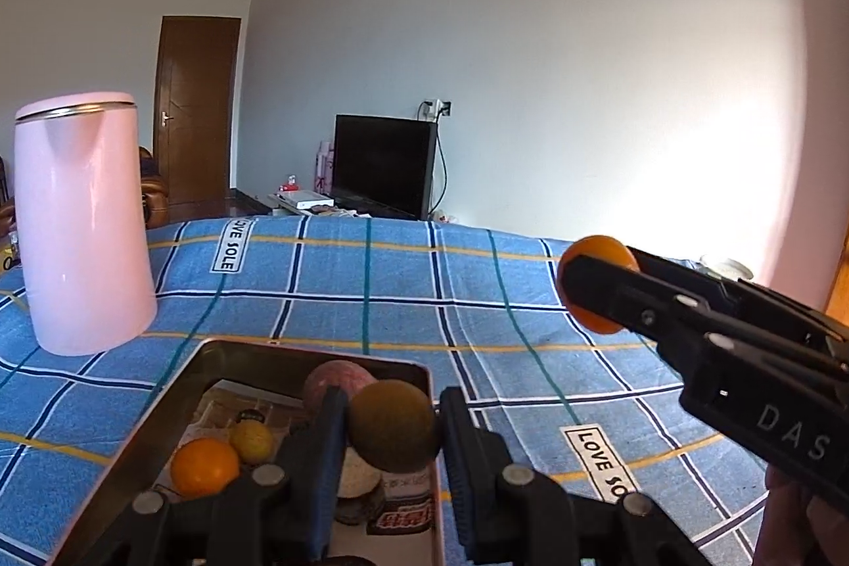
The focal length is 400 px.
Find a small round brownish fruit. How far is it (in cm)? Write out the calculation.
Position in the image: (391, 421)
Opposite edges: (351, 443), (434, 413)
Size in the image = √((434 − 351)² + (443 − 413)²) = 88 px
True size ≈ 2.5 cm
Distance from the camera = focal length × true size ÷ size in the image = 400 × 2.5 ÷ 88 = 11.4 cm
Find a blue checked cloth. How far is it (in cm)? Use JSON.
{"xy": [464, 302], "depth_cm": 43.1}
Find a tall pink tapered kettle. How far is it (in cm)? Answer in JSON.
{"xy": [77, 192], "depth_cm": 23.2}
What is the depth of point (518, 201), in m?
1.535
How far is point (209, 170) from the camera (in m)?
3.937
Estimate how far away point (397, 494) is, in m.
0.203
